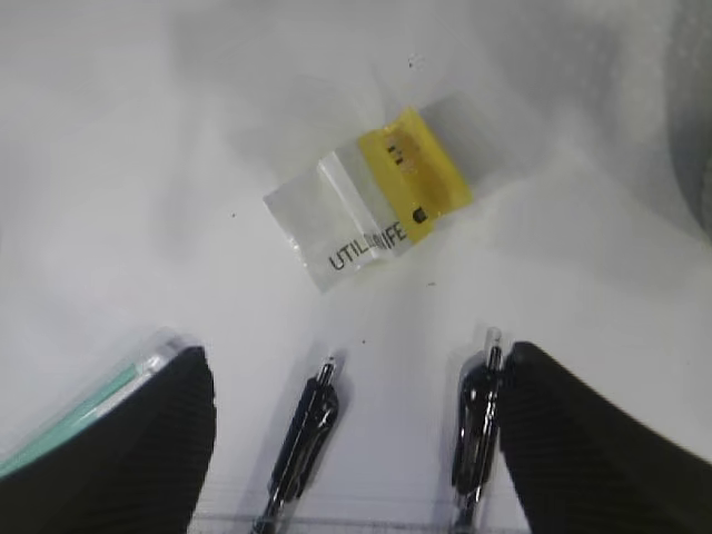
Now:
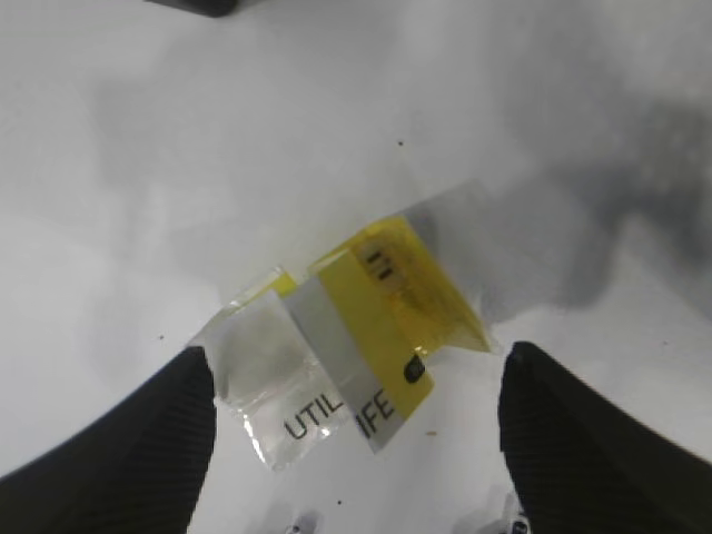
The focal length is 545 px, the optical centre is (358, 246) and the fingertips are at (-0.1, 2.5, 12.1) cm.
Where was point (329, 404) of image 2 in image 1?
[360, 247]
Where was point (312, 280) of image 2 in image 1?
[351, 145]
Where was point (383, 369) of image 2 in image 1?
[399, 209]
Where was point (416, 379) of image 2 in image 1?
[421, 222]
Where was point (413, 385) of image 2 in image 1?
[419, 225]
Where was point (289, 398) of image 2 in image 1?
[332, 241]
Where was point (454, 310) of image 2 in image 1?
[450, 182]
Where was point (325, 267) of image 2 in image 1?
[360, 137]
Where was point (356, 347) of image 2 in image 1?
[381, 192]
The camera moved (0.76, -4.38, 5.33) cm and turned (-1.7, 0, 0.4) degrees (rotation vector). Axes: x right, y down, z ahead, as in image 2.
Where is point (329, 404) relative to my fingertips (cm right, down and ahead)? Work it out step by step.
Match in image 1: (360, 247)
Lens distortion: small
Corrected for the turn = (360, 247) rotated by (1.7, 0, -0.4) degrees = (360, 231)
Shift in y = 231 - 404 = -173 px
Pixels from centre = 231 - 246 = -15 px
Depth = (focal length · move down - pixels from centre · move ahead) / shift = (545 · (-4.38) - (-15) · 5.33) / (-173) = (-2387.1 - (-79.95)) / (-173) = -2307.15 / (-173) = 13.3 cm
Right of the camera = (x - centre x) · depth / focal length = (329 - 358) · 13.3 / 545 = -0.7 cm
Down from the camera = (y - centre y) · depth / focal length = (404 - 246) · 13.3 / 545 = 3.9 cm
Offset = (right, down, depth) - fingertips = (-0.7, 3.9, 13.3) - (-0.1, 2.5, 12.1) = (-0.6, 1.4, 1.2) cm
If I closed now, would that point be between the fingertips? maybe
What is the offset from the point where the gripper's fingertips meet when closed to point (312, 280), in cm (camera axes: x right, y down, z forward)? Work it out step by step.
Match in image 1: (351, 145)
Lens distortion: small
Corrected for the turn = (351, 145) rotated by (1.7, 0, -0.4) degrees = (350, 128)
Shift in y = 128 - 280 = -152 px
Pixels from centre = 128 - 246 = -118 px
Depth = (focal length · move down - pixels from centre · move ahead) / shift = (545 · (-4.38) - (-118) · 5.33) / (-152) = (-2387.1 - (-628.94)) / (-152) = -1758.16 / (-152) = 11.6 cm
Right of the camera = (x - centre x) · depth / focal length = (312 - 358) · 11.6 / 545 = -1.0 cm
Down from the camera = (y - centre y) · depth / focal length = (280 - 246) · 11.6 / 545 = 0.7 cm
Offset = (right, down, depth) - fingertips = (-1.0, 0.7, 11.6) - (-0.1, 2.5, 12.1) = (-0.9, -1.8, -0.5) cm
If I closed now, would that point be between the fingertips? no
